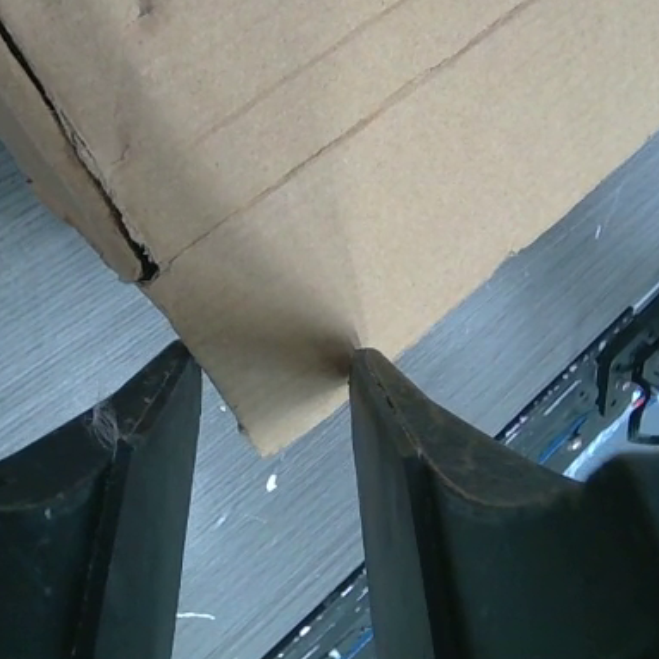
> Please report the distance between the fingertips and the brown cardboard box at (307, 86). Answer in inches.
The distance separating the brown cardboard box at (307, 86) from the fingertips is 2.3 in.
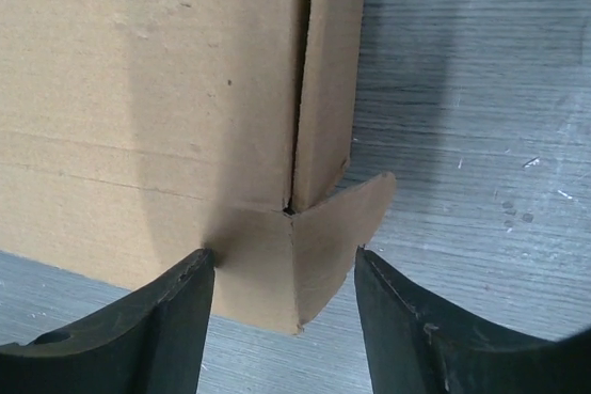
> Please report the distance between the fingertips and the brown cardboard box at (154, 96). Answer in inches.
The distance separating the brown cardboard box at (154, 96) from the fingertips is 2.7 in.
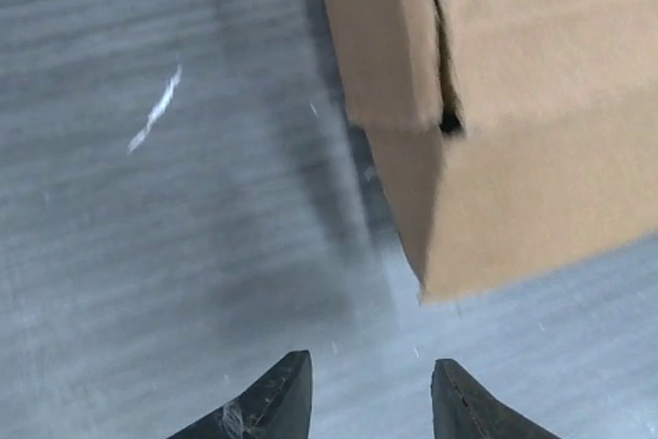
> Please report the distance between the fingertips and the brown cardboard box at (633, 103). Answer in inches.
The distance separating the brown cardboard box at (633, 103) from the fingertips is 3.5 in.
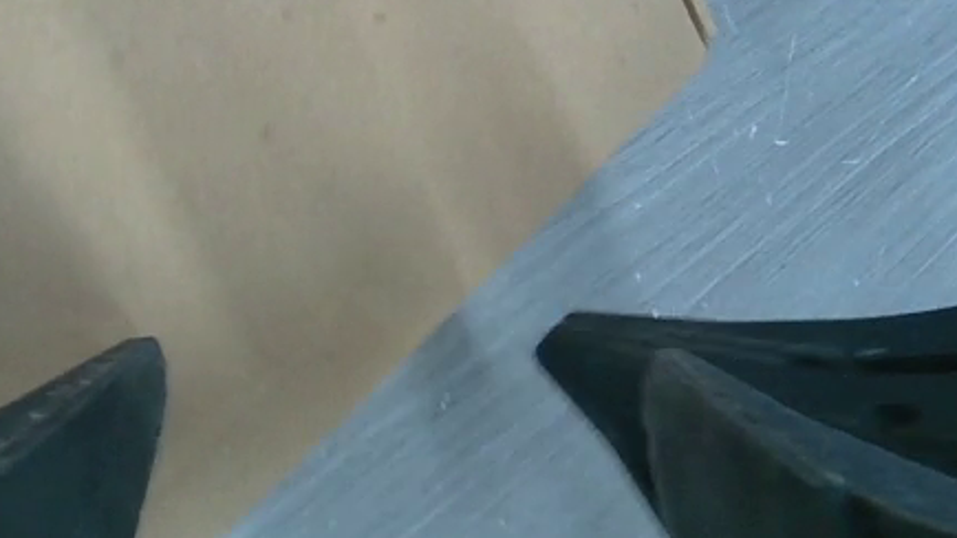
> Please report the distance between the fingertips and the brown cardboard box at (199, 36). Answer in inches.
The distance separating the brown cardboard box at (199, 36) from the fingertips is 2.7 in.
